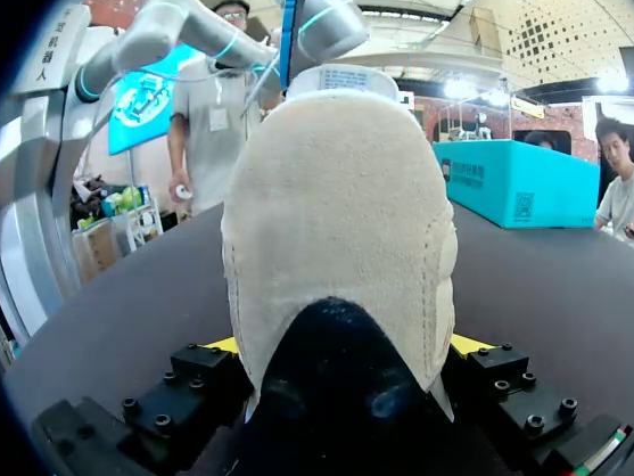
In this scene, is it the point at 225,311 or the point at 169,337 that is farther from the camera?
the point at 225,311

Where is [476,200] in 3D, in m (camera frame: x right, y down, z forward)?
(0.294, -0.073, 0.373)

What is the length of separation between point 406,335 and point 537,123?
6.681 metres

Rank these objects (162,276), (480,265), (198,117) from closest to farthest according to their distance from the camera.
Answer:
1. (480,265)
2. (162,276)
3. (198,117)

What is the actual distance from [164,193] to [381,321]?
3254 millimetres

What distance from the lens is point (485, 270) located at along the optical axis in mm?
189

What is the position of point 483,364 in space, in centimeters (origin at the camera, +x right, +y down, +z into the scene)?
(5.0, 3.9, 5.2)

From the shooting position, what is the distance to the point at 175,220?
2.436 metres

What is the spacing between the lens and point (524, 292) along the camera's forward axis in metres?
0.144

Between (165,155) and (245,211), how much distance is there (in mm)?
3293

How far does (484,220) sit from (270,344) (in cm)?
41.0

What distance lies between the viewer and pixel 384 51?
4.648m

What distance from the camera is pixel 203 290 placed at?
21.2 centimetres

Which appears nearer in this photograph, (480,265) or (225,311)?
(225,311)

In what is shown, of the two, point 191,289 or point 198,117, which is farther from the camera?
point 198,117

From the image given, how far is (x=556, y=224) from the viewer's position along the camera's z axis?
10.57 inches

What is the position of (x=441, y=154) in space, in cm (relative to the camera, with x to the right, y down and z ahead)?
(30.8, -21.8, 52.4)

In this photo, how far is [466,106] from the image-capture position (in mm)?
4399

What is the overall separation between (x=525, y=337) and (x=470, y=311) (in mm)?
48

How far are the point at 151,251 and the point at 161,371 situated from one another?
305 mm

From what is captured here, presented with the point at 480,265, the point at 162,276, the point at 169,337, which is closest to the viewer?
the point at 169,337

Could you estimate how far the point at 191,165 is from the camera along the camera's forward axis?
0.852 metres

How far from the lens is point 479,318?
131 millimetres
